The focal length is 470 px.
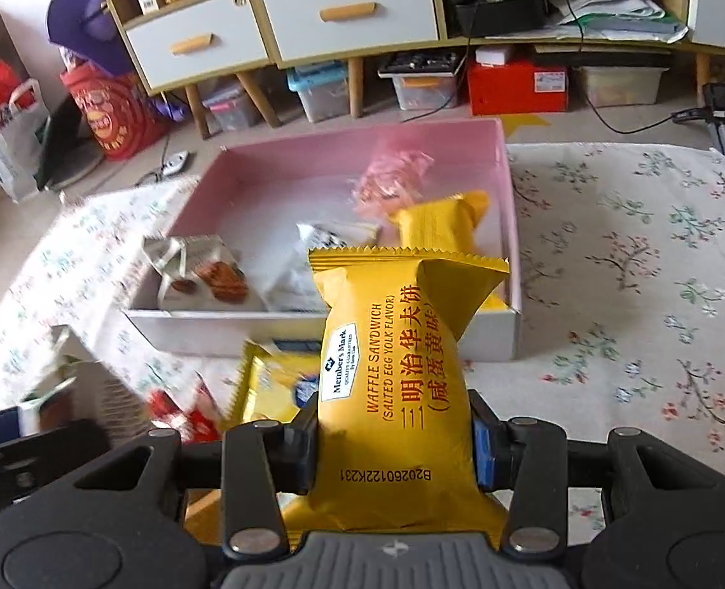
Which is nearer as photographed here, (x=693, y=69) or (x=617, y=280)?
(x=617, y=280)

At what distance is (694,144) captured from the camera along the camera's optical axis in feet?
2.574

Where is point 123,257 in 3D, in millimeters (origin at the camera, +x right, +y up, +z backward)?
(-229, 34, -411)

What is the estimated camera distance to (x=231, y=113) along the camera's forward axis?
1.150 metres

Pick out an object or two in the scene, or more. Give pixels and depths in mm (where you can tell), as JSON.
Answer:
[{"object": "white nut packet", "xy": [201, 274], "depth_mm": 289}, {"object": "pink sweet bag", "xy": [392, 172], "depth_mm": 327}, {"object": "yellow waffle packet", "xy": [398, 388], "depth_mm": 110}, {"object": "white pouch", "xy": [303, 268]}, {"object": "box", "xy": [334, 159], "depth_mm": 393}]

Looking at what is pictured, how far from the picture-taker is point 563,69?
86.3 centimetres

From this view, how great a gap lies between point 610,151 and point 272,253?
0.296 metres

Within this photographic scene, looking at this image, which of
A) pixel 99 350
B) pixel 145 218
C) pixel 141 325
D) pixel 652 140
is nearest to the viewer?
pixel 141 325

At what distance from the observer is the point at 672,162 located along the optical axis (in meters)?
0.334

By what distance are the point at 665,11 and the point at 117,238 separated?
3.554 feet

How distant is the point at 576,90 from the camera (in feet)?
3.076

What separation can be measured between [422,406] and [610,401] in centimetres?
16.9

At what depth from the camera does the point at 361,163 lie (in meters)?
0.391

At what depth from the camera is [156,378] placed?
12.17 inches

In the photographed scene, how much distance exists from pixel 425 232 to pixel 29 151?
63.77 inches

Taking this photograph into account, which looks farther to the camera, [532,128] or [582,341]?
[532,128]

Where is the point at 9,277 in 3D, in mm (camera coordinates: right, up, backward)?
(-1029, 47, -1097)

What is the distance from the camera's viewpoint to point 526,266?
297 mm
